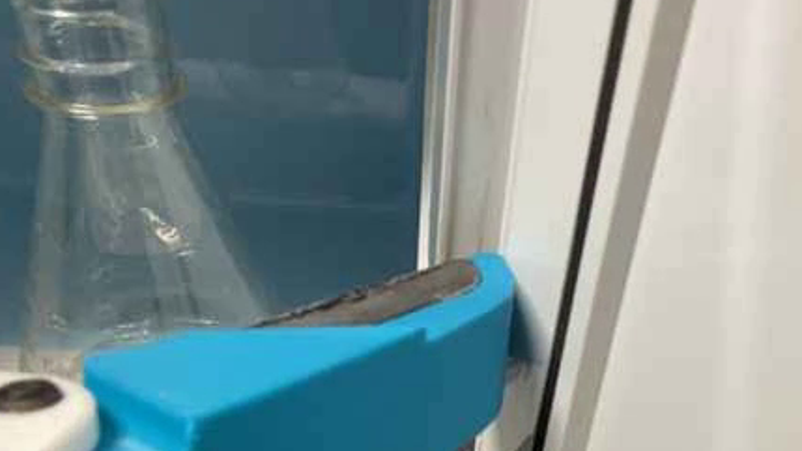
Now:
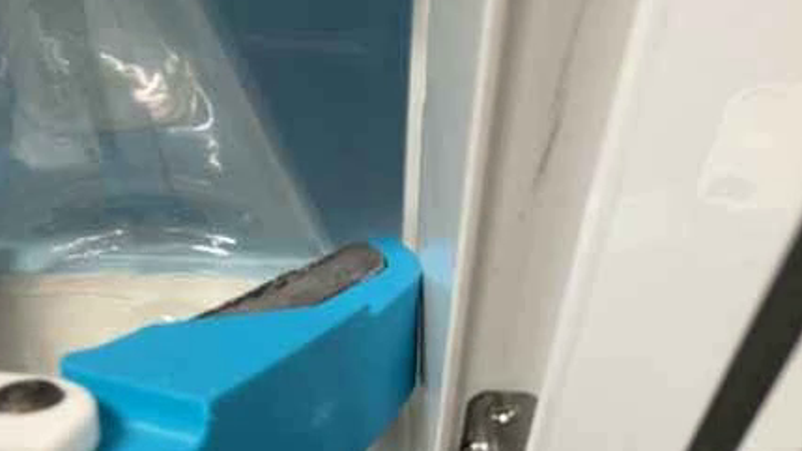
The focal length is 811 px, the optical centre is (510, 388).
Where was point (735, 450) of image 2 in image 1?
[558, 395]
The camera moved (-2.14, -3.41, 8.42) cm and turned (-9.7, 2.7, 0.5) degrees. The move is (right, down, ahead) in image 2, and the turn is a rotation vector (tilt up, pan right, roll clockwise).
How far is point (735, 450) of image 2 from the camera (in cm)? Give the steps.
Match in image 1: (558, 395)
Lens distortion: small
With the camera's turn undone = (558, 395) rotated by (9.7, -2.7, -0.5) degrees = (519, 256)
Shift in x = 519 - 735 = -216 px
Pixels from centre = 519 - 510 = 9 px
Depth = (focal length × move right - pixels from centre × move ahead) / shift = (811 × (-2.14) - 9 × 8.42) / (-216) = (-1735.54 - 75.78) / (-216) = -1811.32 / (-216) = 8.4 cm
